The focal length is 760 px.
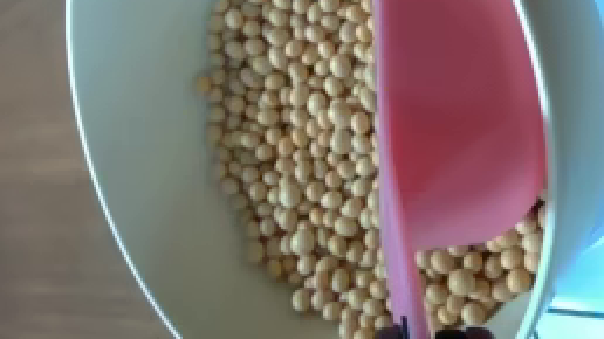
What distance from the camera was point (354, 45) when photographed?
22.6cm

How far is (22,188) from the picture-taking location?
0.570 meters

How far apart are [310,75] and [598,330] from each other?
117 millimetres

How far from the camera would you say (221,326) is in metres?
0.233

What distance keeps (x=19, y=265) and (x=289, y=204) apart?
421 millimetres

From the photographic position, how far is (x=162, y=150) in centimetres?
25.2

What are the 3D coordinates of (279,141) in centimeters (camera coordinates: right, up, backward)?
(-0.6, 0.9, -24.6)

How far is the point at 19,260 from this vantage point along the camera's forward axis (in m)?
0.607

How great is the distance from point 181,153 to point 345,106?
58 mm

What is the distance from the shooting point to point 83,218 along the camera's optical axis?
0.510 meters

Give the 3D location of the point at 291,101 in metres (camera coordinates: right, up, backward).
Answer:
(-0.002, 0.021, -0.241)

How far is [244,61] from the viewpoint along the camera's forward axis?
0.252m

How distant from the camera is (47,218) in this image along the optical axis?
55.2cm

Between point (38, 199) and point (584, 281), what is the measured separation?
422 millimetres

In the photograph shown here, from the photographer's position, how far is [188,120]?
25.6 cm

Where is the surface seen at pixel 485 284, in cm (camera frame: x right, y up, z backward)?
(4.8, -3.0, -19.7)
